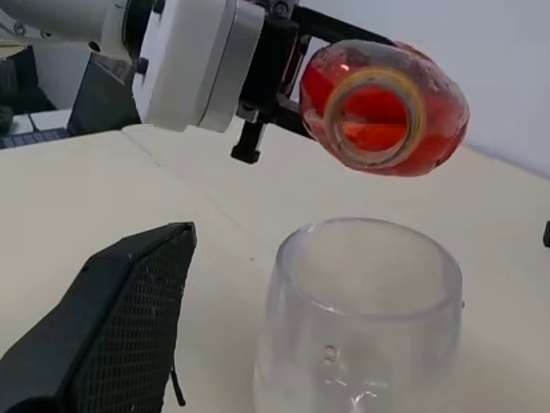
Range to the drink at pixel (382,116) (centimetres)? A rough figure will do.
18 cm
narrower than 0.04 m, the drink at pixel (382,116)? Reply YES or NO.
NO
